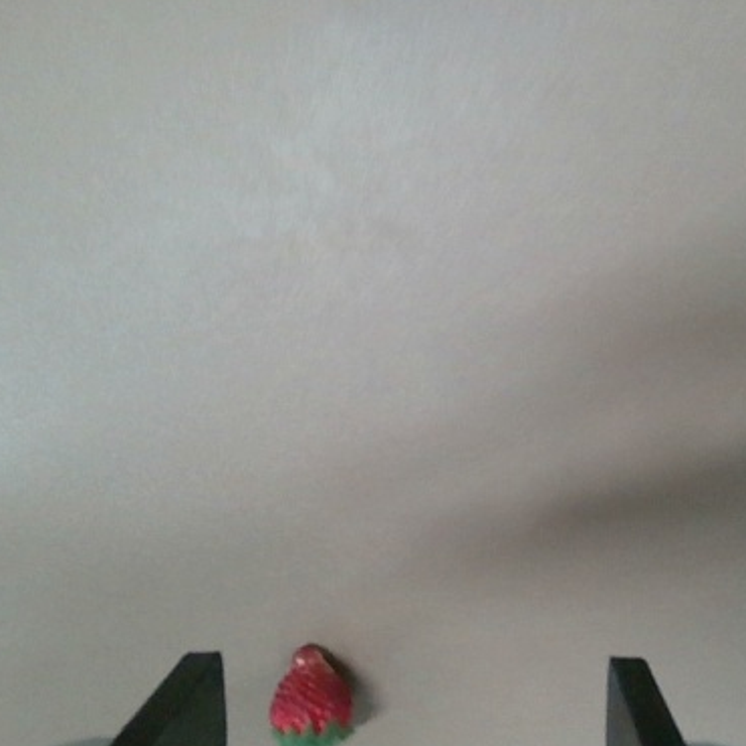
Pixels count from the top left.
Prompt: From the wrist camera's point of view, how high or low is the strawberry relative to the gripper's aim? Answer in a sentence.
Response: Moving 7.3 centimetres down aligns it.

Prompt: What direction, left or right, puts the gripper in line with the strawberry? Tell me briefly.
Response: left

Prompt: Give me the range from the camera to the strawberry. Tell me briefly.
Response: Somewhere near 29.2 centimetres.

